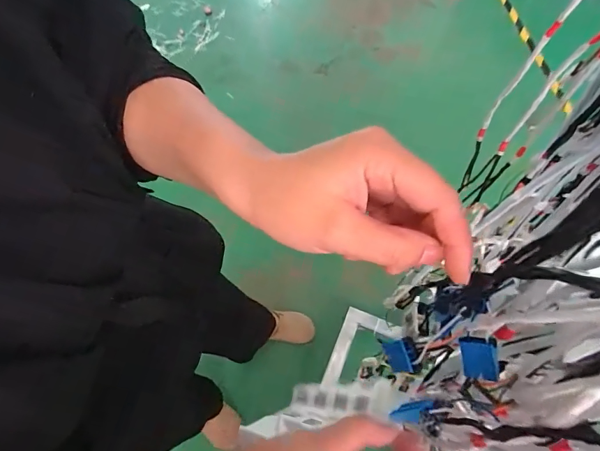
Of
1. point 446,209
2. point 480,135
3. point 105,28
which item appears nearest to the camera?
point 446,209

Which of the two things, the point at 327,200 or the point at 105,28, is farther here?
the point at 105,28

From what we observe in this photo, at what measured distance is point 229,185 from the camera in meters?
0.24

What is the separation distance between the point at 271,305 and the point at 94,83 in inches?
46.49

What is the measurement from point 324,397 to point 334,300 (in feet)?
3.27

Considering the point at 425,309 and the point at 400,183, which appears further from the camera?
the point at 425,309

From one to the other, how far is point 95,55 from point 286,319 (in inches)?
45.11

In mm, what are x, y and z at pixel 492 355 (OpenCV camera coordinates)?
(132, 89, 267)

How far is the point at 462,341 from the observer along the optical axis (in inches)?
10.95

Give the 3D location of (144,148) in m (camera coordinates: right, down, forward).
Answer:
(-0.115, -0.057, 0.291)

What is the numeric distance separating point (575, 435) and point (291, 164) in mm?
182

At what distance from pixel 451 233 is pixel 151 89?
0.777 ft

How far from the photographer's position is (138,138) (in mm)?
291

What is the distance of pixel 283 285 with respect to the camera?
1.39 metres

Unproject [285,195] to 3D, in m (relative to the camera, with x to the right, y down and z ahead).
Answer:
(-0.008, -0.016, 0.210)

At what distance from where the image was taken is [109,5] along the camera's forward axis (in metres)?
0.27

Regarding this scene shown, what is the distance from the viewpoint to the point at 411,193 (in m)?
0.20

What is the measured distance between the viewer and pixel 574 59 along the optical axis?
1.375ft

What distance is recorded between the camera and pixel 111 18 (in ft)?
0.89

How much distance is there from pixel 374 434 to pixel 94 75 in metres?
0.31

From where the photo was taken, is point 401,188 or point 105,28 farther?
point 105,28

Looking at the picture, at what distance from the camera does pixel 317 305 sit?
1352 mm

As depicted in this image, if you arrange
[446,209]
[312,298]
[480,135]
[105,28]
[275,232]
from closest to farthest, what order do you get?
1. [446,209]
2. [275,232]
3. [105,28]
4. [480,135]
5. [312,298]
